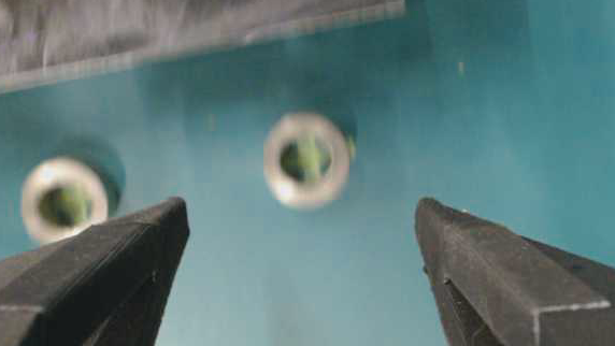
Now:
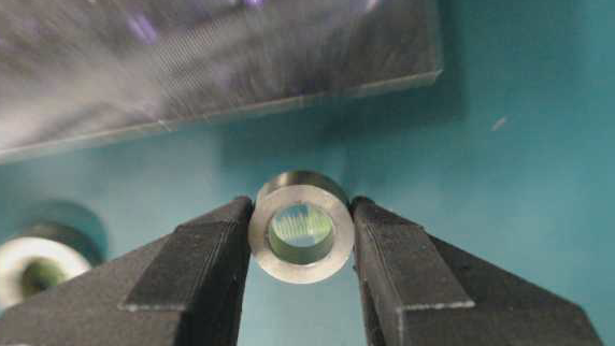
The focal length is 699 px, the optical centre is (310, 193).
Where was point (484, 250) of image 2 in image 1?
[459, 185]
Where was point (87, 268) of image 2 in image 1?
[106, 197]
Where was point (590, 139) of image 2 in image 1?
[547, 81]
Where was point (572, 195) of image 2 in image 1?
[535, 132]
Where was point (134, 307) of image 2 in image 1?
on the gripper
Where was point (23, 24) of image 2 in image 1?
out of view
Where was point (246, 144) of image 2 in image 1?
[248, 86]
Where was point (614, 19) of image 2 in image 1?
out of view
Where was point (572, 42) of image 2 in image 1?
out of view
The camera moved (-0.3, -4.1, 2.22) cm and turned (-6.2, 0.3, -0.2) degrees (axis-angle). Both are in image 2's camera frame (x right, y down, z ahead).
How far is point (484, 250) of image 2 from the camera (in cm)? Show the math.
Same point in image 1: (459, 185)
Lens distortion: small
Corrected for the turn = (459, 185) rotated by (6.2, -0.3, 0.2) degrees = (456, 110)
Shift in y = 110 - 250 = -140 px
Pixels from centre = 110 - 193 = -83 px
Depth = (focal length × move down - pixels from centre × move ahead) / shift = (699 × (-4.1) - (-83) × 2.22) / (-140) = (-2865.9 - (-184.26)) / (-140) = -2681.64 / (-140) = 19.2 cm
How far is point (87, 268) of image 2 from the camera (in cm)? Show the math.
Same point in image 1: (106, 197)
Lens distortion: small
Corrected for the turn = (106, 197) rotated by (6.2, -0.3, 0.2) degrees = (101, 120)
Shift in y = 120 - 268 = -148 px
Pixels from centre = 120 - 193 = -73 px
Depth = (focal length × move down - pixels from centre × move ahead) / shift = (699 × (-4.1) - (-73) × 2.22) / (-148) = (-2865.9 - (-162.06)) / (-148) = -2703.84 / (-148) = 18.3 cm
